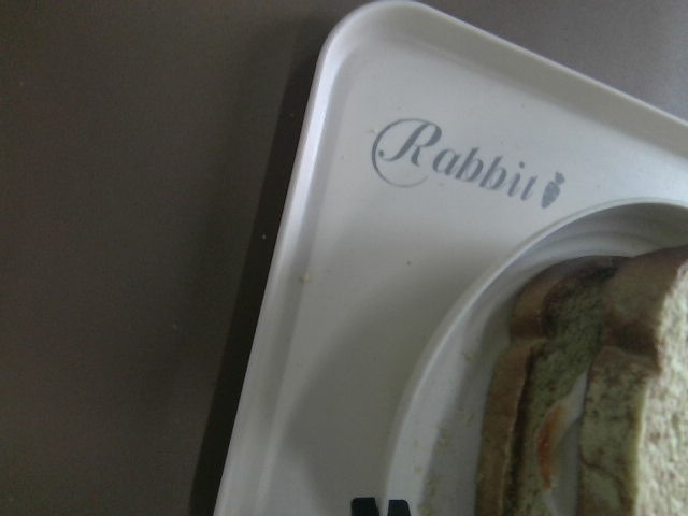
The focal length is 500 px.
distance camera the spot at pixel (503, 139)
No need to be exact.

0.21 metres

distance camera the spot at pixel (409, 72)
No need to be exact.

0.20 metres

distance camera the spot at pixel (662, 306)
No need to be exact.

0.14 metres

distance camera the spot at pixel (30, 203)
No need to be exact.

0.16 metres

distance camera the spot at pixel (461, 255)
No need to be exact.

0.20 metres

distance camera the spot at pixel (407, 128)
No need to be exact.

0.20 metres

